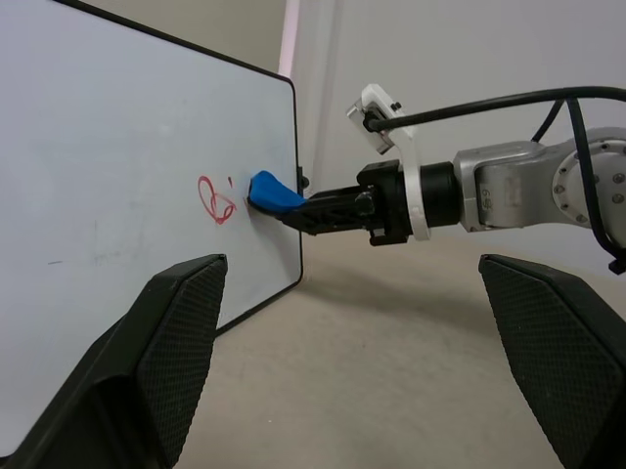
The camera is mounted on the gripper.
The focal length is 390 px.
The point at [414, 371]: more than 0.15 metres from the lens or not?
yes

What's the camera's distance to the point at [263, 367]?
0.277 metres

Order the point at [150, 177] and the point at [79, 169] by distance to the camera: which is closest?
the point at [79, 169]

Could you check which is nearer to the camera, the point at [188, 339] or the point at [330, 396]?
the point at [188, 339]

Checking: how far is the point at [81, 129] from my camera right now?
0.198 metres

